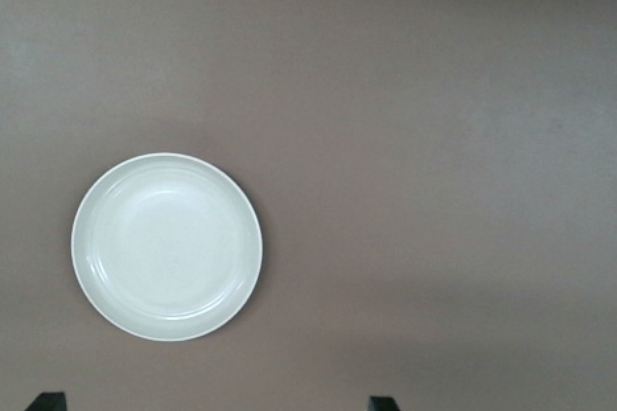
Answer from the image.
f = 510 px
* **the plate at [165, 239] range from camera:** 55.0 cm
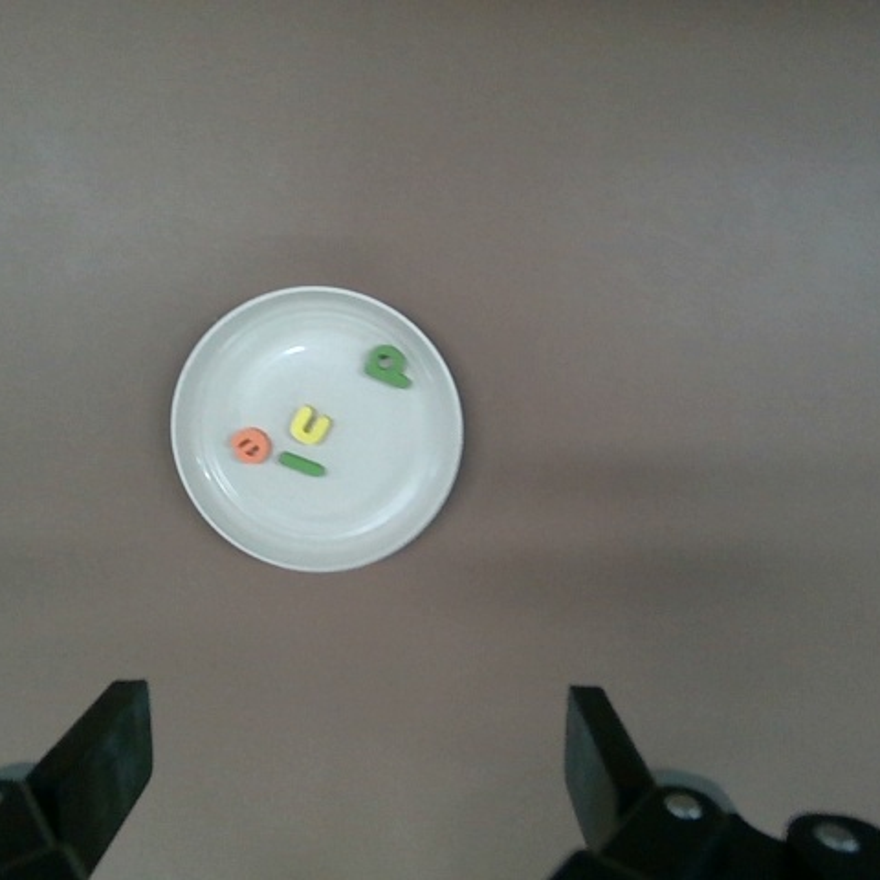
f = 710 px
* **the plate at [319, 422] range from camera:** 50.0 cm
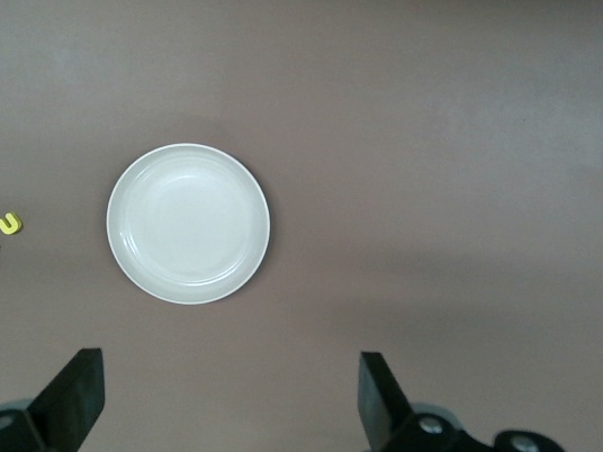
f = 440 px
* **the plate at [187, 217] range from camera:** 54.8 cm
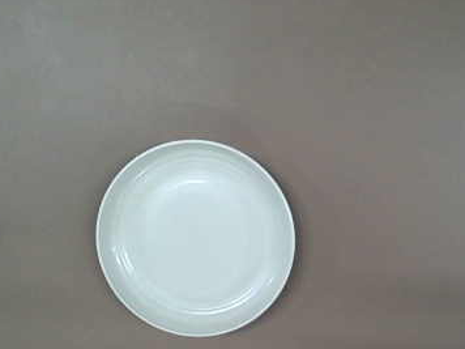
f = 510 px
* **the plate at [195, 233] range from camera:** 52.3 cm
